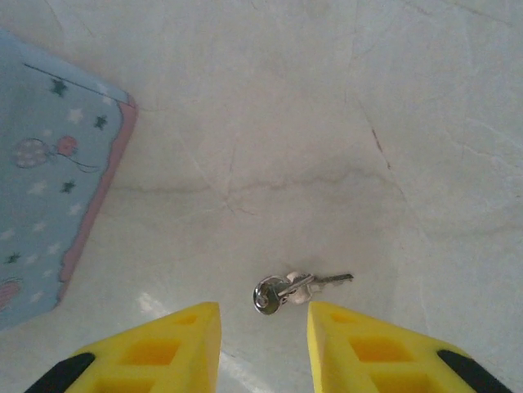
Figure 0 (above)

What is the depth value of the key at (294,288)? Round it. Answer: 14 centimeters.
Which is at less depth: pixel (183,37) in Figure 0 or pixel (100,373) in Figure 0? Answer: Pixel (100,373) in Figure 0.
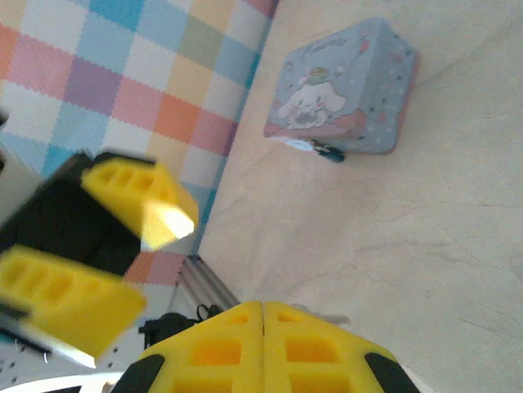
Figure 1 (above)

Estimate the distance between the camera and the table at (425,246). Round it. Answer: 31 centimeters.
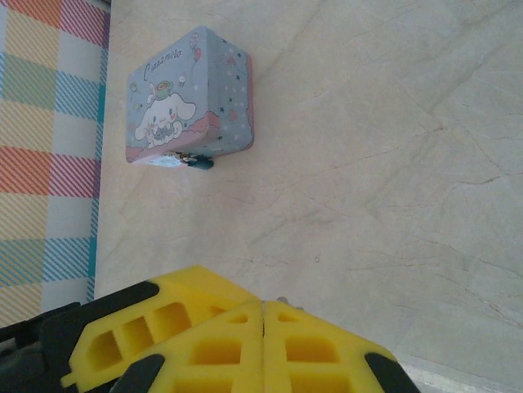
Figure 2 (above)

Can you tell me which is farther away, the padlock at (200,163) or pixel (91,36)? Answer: Pixel (91,36).
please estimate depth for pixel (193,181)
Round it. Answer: 46 centimeters.
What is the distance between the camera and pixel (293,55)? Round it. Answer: 36 centimeters.
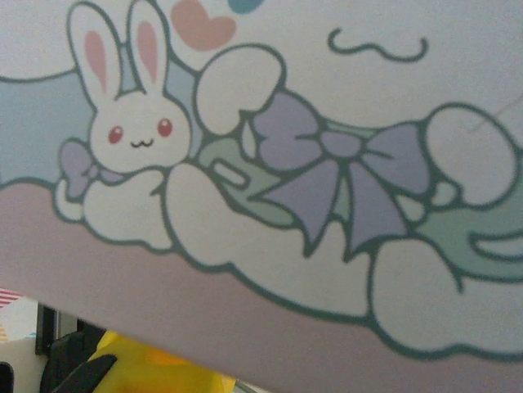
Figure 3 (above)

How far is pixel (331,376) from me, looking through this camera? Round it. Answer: 5 centimeters.
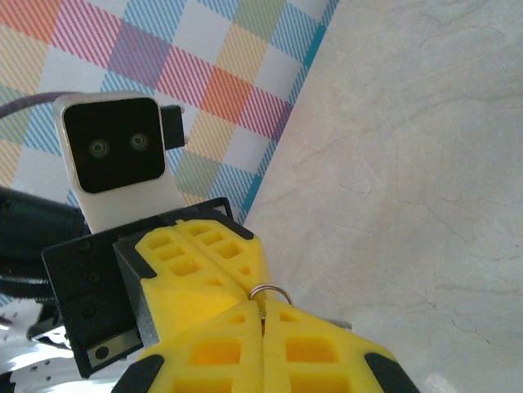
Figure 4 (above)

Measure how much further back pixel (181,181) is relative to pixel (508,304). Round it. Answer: 42 centimeters.
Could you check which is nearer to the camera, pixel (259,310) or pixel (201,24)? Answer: Pixel (259,310).
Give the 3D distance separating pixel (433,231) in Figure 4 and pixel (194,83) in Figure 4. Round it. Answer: 50 centimeters.
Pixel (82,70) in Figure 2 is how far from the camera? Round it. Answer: 71 centimeters.
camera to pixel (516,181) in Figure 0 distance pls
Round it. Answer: 12 centimeters.
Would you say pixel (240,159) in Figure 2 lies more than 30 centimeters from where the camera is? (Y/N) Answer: Y.
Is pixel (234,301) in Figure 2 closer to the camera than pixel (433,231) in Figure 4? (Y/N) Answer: Y.
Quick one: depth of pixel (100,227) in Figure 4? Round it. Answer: 15 centimeters.
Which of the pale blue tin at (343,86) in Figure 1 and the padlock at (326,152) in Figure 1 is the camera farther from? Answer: The padlock.
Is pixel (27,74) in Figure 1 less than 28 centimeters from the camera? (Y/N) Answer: N.
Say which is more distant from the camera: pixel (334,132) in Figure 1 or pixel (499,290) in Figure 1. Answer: Pixel (334,132) in Figure 1.
